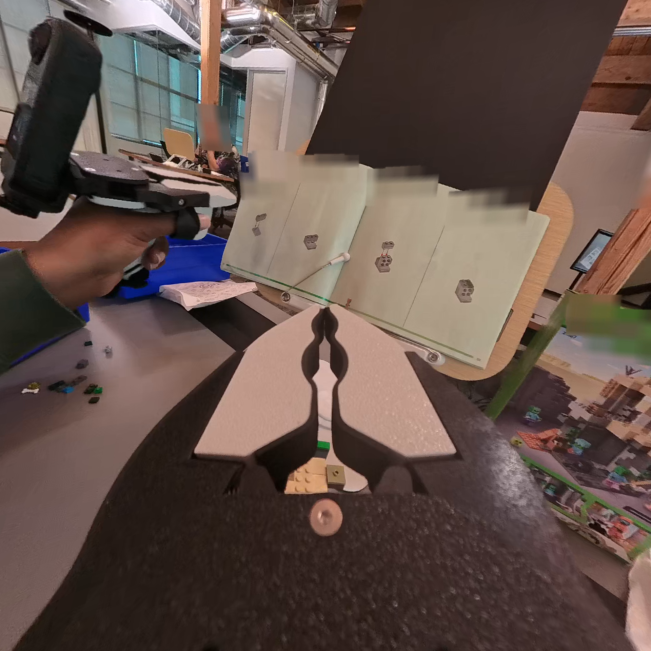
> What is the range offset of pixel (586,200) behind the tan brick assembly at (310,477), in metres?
My estimate is 4.237 m.
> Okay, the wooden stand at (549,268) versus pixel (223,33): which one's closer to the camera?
It's the wooden stand at (549,268).
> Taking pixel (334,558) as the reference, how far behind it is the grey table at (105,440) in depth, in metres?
About 0.265 m further away.
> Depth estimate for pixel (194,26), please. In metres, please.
Close to 4.110 m.
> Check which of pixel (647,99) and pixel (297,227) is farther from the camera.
Pixel (647,99), by depth.
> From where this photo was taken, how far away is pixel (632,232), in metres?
Roughly 1.719 m from the viewpoint.
